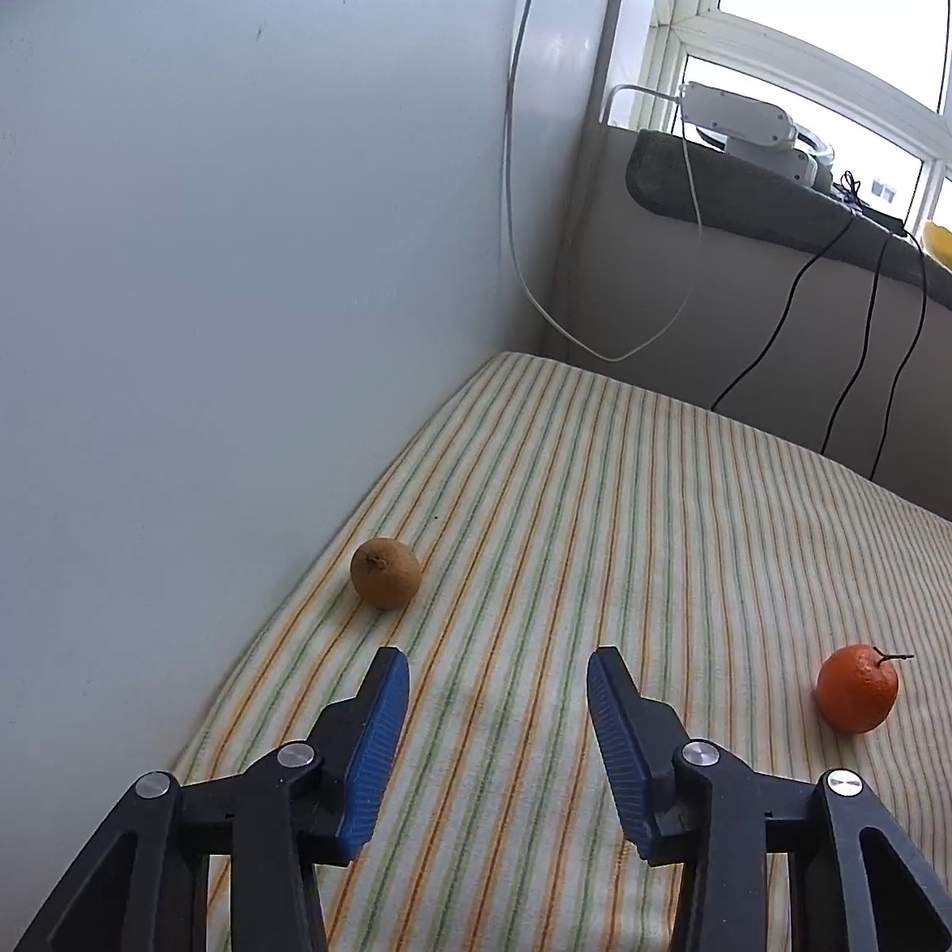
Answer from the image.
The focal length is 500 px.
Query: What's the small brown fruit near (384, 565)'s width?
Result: 2.5 cm
